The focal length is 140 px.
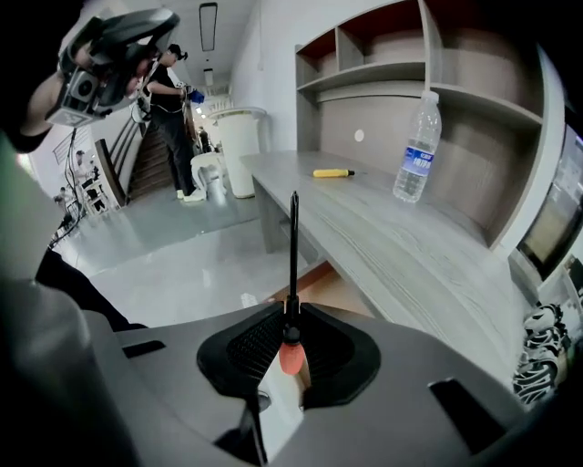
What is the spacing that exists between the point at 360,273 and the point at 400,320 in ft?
0.17

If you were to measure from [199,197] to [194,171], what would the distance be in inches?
9.94

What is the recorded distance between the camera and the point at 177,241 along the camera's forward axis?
2.570ft

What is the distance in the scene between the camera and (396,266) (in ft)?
0.39

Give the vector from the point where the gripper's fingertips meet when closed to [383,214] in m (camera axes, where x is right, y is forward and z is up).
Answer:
(0.156, 0.088, 0.084)

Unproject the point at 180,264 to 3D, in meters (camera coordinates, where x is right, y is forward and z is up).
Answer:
(-0.699, 0.727, -0.197)

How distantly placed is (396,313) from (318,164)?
18.47 inches

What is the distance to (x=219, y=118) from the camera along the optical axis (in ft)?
2.49

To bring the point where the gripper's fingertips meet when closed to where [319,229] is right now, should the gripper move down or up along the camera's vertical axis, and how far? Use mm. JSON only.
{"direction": "up", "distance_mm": 59}

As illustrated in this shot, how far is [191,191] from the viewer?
120.5 centimetres

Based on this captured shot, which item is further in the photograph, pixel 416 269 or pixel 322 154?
pixel 322 154

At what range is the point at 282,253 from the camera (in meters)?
0.90

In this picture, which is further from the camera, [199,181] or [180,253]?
[199,181]

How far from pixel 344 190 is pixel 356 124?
435mm

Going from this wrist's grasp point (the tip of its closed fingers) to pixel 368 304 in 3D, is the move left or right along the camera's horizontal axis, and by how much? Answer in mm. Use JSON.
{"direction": "right", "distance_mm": 71}

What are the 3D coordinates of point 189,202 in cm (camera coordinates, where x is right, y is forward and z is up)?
(-103.5, 120.9, 32.8)

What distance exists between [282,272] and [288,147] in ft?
3.11

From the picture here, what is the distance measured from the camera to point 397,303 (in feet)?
0.30

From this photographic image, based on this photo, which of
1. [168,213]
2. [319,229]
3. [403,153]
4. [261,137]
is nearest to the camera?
[319,229]

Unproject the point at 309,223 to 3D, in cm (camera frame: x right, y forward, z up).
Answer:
(2.4, 17.8, 1.4)

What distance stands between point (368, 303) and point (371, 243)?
0.07 meters

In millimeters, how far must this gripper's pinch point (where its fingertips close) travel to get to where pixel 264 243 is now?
832

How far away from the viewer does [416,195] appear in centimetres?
21.7

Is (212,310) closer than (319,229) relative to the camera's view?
No

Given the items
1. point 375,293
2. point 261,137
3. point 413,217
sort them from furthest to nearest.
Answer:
point 261,137 → point 413,217 → point 375,293

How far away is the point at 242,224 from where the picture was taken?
896mm

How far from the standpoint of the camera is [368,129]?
41.5cm
